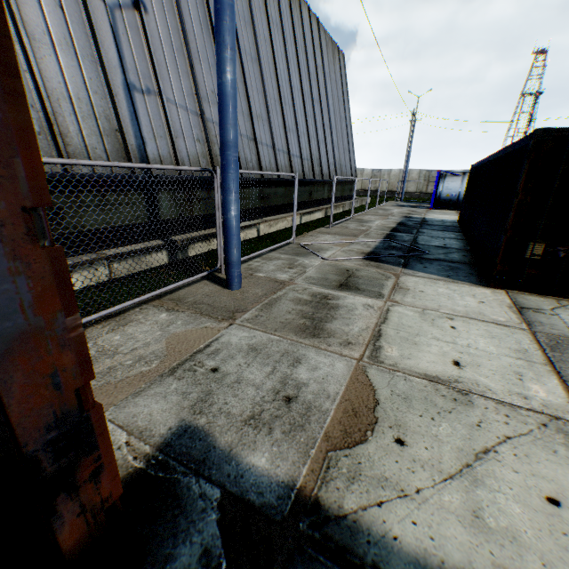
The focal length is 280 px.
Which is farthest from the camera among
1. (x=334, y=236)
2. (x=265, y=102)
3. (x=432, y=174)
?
(x=432, y=174)

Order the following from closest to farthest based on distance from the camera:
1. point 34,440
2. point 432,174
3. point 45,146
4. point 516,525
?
point 34,440 → point 516,525 → point 45,146 → point 432,174

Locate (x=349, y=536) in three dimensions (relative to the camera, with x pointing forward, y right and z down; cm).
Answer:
(175, 40, 155)

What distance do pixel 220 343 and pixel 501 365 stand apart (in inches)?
138

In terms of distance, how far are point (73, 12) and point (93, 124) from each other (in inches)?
83.5

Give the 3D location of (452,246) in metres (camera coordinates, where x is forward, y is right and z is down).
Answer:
(9.85, 5.83, -1.31)

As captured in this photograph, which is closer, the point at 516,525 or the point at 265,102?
the point at 516,525

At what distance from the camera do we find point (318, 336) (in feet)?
13.0

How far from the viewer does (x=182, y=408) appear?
267cm

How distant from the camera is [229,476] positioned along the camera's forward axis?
6.84 feet

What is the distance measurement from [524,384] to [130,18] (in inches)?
410

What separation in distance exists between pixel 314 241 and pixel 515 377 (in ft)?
24.2

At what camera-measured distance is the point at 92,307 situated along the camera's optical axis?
15.3ft

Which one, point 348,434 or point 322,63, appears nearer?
point 348,434

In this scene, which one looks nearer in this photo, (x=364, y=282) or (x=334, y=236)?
(x=364, y=282)

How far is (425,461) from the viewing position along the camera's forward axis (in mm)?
2238

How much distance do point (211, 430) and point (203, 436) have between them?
0.25ft

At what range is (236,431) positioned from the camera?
8.04ft

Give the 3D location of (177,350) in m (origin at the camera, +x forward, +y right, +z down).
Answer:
(3.54, -1.33, 0.83)

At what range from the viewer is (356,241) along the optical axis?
10.0 m

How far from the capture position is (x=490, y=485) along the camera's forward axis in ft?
6.81

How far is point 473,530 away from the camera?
5.92ft

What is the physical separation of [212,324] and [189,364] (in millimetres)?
941
